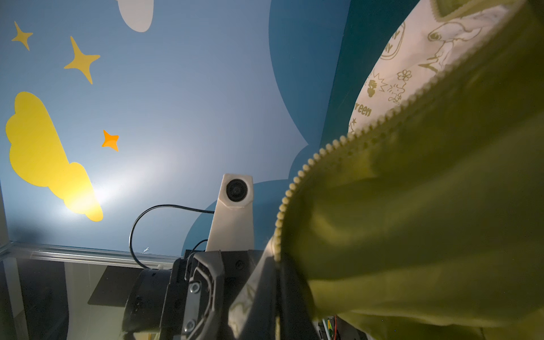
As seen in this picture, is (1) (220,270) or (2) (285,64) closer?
(1) (220,270)

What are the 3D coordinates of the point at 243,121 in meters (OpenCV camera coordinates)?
(-0.092, -0.100, 0.594)

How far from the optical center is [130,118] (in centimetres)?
56.5

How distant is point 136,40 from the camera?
51.9 centimetres

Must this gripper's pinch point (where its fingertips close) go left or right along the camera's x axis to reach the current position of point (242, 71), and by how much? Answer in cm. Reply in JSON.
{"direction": "left", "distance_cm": 9.0}

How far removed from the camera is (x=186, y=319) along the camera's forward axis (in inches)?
5.01

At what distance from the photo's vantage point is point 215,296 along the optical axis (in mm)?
124

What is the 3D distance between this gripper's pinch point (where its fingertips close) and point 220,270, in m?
0.064

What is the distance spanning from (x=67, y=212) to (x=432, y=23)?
38.06 inches

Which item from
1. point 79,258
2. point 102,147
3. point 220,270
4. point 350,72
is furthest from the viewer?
point 79,258

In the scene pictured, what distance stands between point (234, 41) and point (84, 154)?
0.556 m

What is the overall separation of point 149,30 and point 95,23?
0.441 ft

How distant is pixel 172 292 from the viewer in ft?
0.494

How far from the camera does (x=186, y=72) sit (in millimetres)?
547

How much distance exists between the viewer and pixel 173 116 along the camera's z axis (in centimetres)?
57.3

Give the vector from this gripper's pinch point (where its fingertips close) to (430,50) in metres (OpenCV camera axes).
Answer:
(0.151, -0.144, 0.087)

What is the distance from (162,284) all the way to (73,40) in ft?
2.188

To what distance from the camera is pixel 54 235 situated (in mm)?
634

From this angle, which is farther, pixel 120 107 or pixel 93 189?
pixel 93 189

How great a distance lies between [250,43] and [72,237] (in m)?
0.833

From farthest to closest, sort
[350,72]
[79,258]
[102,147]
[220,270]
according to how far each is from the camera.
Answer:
[79,258] → [102,147] → [350,72] → [220,270]

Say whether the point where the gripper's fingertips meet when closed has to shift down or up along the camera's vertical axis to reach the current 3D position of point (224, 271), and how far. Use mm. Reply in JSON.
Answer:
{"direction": "down", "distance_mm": 30}

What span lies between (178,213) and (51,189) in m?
0.385

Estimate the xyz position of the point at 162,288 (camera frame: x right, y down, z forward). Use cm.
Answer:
(-11.2, 12.5, 19.1)

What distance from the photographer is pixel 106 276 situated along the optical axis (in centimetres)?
72.7

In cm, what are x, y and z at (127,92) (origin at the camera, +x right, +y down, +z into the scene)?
(-42.1, -17.1, 54.7)

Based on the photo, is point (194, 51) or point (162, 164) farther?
point (162, 164)
